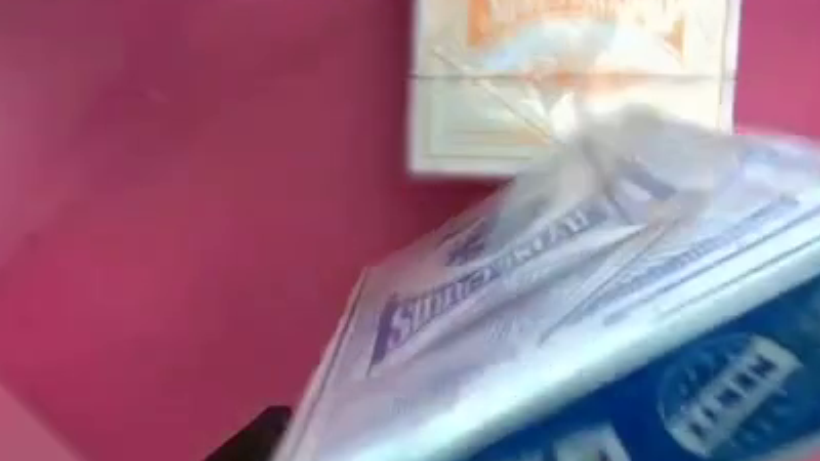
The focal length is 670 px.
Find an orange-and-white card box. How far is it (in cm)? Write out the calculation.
Position in the image: (577, 29)
Edge pixels: (415, 57), (734, 57)
Apparent size = 734 − 415 = 319 px
Real size ≈ 6.5 cm
Depth = focal length × real size / apparent size = 670 × 6.5 / 319 = 13.7 cm
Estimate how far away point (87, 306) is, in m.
0.172
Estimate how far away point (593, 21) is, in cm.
13.4
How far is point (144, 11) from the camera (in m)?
0.160
